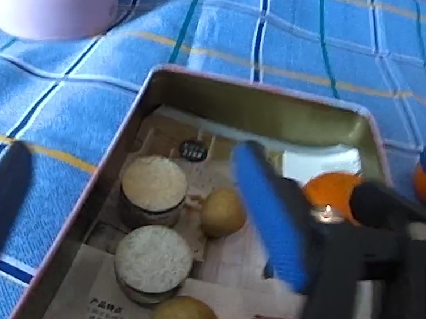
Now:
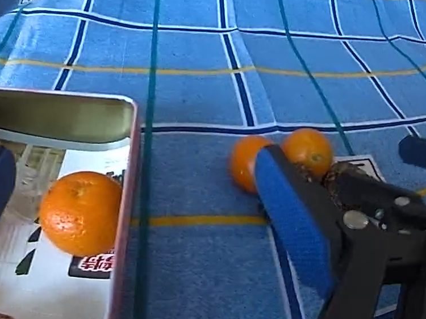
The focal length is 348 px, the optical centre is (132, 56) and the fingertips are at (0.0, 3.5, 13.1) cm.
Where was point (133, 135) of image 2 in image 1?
[381, 144]
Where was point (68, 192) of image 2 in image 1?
[343, 195]
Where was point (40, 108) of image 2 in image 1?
[265, 106]
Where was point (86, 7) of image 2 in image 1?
[263, 7]
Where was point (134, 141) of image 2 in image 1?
[378, 152]
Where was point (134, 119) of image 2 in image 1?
[371, 130]
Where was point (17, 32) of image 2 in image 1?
[195, 21]
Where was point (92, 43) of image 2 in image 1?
[271, 45]
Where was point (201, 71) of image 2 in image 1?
[371, 90]
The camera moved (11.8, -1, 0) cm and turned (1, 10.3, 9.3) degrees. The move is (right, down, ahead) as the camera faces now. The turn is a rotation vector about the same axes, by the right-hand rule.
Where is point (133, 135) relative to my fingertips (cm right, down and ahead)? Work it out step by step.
In image 1: (381, 144)
Lens distortion: too large to triangulate
Estimated depth ≈ 17.9 cm
Right of the camera = (x - centre x) × depth / focal length = (133 - 132) × 17.9 / 348 = 0.1 cm
Down from the camera = (y - centre y) × depth / focal length = (135 - 56) × 17.9 / 348 = 4.1 cm
From the fingertips = (right, down, depth) - fingertips = (0.1, 4.1, 17.9) - (0.0, 3.5, 13.1) = (0.1, 0.6, 4.8) cm
Between the fingers? no
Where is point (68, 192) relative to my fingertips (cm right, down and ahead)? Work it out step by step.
In image 1: (343, 195)
Lens distortion: too large to triangulate
Estimated depth ≈ 15.7 cm
Right of the camera ≈ -3.1 cm
Down from the camera ≈ 6.6 cm
From the fingertips = (right, down, depth) - fingertips = (-3.1, 6.6, 15.7) - (0.0, 3.5, 13.1) = (-3.1, 3.1, 2.6) cm
Between the fingers? no
